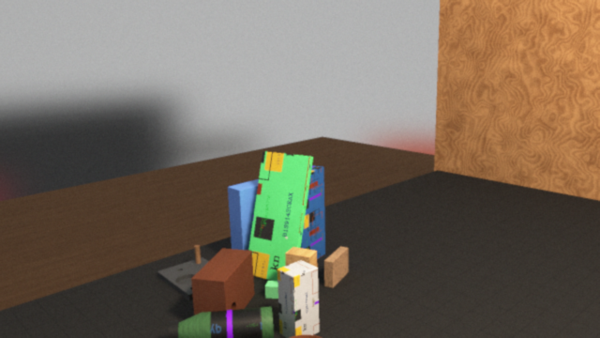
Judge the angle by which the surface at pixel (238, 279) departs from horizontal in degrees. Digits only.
90
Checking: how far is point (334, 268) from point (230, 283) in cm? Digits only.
19.6
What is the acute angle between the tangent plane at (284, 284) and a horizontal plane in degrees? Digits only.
90
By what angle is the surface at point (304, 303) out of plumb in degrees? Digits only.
0
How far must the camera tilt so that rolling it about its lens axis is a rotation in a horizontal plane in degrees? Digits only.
76
